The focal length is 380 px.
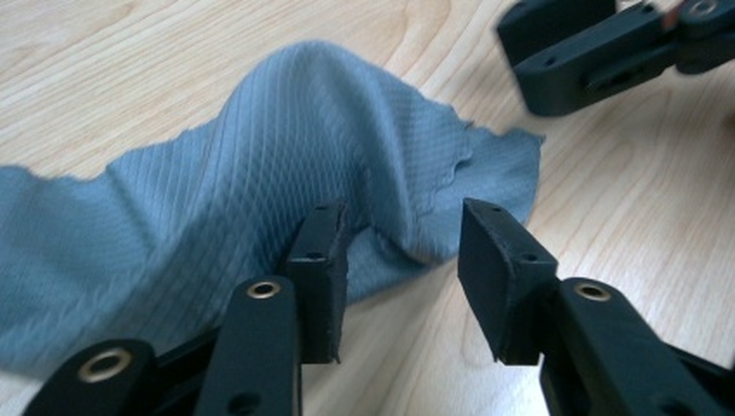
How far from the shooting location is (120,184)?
112mm

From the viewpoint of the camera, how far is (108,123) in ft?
0.490

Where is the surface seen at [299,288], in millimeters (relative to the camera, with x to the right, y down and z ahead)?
(-13, 15, 70)

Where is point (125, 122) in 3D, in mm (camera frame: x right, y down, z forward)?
(-98, -35, 150)

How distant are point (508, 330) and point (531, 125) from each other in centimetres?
12.1

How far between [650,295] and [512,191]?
2.31 inches

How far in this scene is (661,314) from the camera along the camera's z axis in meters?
0.125

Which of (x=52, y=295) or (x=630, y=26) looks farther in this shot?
(x=630, y=26)

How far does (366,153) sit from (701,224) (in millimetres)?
139

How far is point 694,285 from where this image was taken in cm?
13.2

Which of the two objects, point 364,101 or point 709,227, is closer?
point 364,101

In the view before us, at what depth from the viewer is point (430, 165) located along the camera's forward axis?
123mm

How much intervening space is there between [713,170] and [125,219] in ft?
0.729

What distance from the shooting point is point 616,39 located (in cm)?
11.0

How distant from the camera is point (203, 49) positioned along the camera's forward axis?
17.6 cm

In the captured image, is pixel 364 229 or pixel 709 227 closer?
pixel 364 229

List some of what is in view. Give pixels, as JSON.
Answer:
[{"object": "cloth", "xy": [260, 163]}]

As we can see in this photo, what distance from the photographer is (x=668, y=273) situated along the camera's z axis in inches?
5.25
